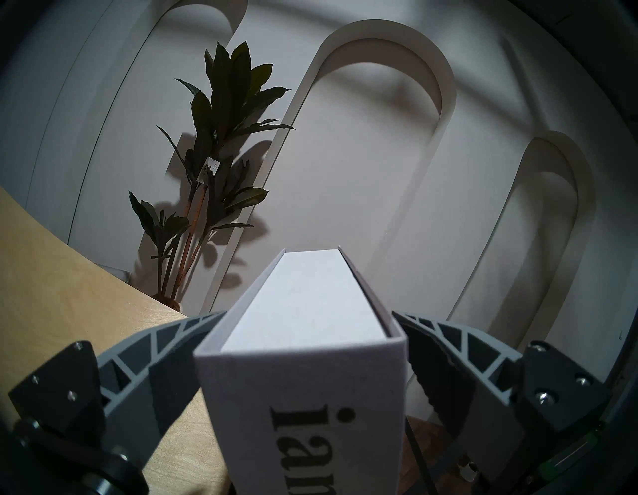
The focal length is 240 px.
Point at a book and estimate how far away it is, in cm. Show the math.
Location: (302, 372)
Endpoints: (197, 371), (406, 371)
Size in pixels = 406 − 197 = 209 px
Actual size ≈ 5.2 cm
Depth = focal length × actual size ÷ size in pixels = 240 × 5.2 ÷ 209 = 6.0 cm
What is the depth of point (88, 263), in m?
0.393
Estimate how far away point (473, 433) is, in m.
0.057
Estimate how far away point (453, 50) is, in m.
1.150
